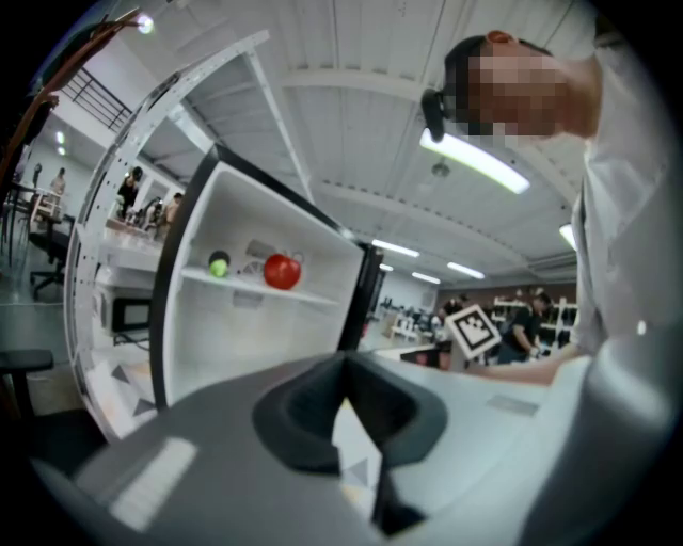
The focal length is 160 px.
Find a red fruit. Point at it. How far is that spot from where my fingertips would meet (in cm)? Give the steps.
Where the fingertips would meet: pixel (354, 347), depth ≈ 11.0 cm
Red fruit: pixel (281, 270), depth ≈ 30.0 cm
Ahead = object depth − fingertip depth = 30.0 − 11.0 = 19.0 cm
Right of the fingertips ≈ -13.0 cm
Down from the fingertips ≈ -6.0 cm
Distance = √(ahead² + right² + down²) = √(19.0² + (-13.0)² + (-6.0)²) = 23.8 cm
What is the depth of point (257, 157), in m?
0.961
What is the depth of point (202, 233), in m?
0.290
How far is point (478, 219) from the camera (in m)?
2.284
